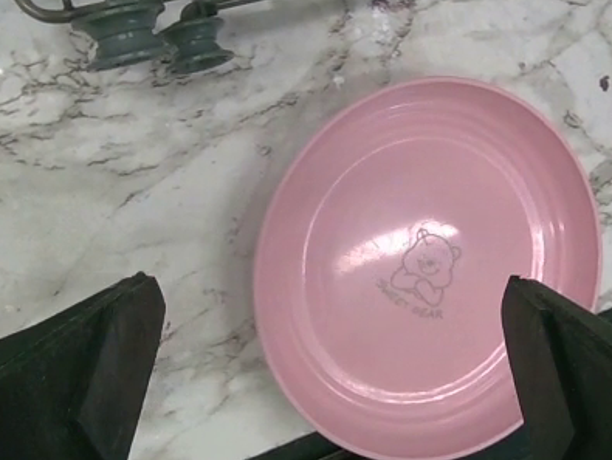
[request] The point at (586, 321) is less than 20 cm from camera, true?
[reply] yes
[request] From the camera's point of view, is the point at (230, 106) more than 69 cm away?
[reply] no
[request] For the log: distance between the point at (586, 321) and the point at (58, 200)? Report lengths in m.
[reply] about 0.238 m
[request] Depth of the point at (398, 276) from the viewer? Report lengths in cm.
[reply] about 32.3 cm
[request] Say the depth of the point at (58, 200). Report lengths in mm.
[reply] about 280 mm
